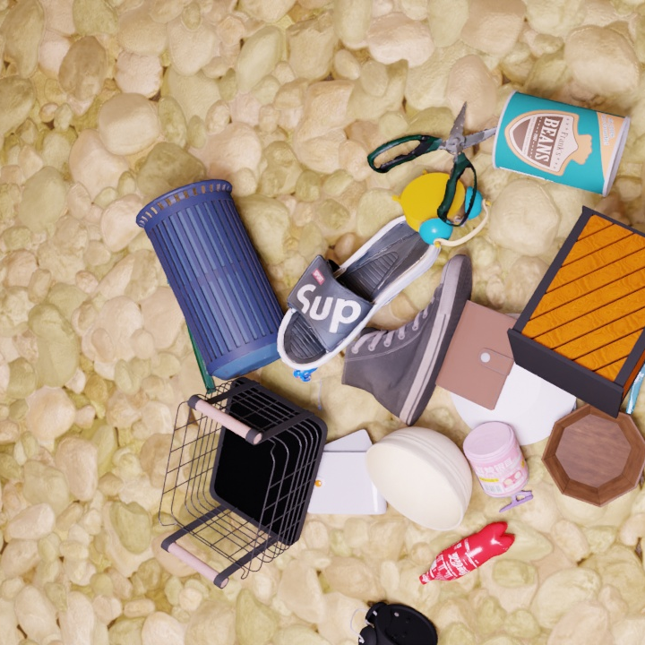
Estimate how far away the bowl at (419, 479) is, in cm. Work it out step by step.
Opposite edges: (369, 476), (472, 476)
Actual size ≈ 13.5 cm
Size in pixels = 472 - 369 = 103 px
Focal length ≈ 820 px
Depth = focal length × actual size / size in pixels = 820 × 13.5 / 103 = 107.5 cm
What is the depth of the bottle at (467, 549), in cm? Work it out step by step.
Opposite edges: (420, 581), (508, 532)
Actual size ≈ 13.5 cm
Size in pixels = √((508 - 420)² + (581 - 532)²) = 101 px
Depth = focal length × actual size / size in pixels = 820 × 13.5 / 101 = 109.6 cm
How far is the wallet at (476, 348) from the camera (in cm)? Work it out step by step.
Opposite edges: (497, 311), (463, 398)
Actual size ≈ 11.9 cm
Size in pixels = √((497 - 463)² + (398 - 311)²) = 93 px
Depth = focal length × actual size / size in pixels = 820 × 11.9 / 93 = 104.9 cm
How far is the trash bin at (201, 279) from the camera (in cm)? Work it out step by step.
Opposite edges: (177, 188), (254, 369)
Actual size ≈ 27.1 cm
Size in pixels = √((254 - 177)² + (369 - 188)²) = 197 px
Depth = focal length × actual size / size in pixels = 820 × 27.1 / 197 = 112.8 cm
